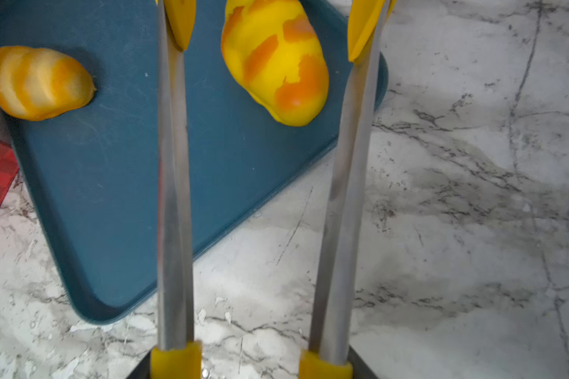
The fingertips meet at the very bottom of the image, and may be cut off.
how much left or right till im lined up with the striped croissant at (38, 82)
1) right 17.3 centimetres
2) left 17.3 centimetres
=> 2
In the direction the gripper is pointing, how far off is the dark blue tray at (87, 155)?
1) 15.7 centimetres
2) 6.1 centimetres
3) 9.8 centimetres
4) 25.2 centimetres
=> 1
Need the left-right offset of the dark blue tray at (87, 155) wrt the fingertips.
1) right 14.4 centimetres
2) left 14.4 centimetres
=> 2
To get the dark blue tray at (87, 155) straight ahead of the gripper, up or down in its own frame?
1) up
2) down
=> 1
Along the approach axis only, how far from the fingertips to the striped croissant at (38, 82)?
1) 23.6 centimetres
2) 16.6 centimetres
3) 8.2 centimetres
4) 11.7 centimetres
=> 2
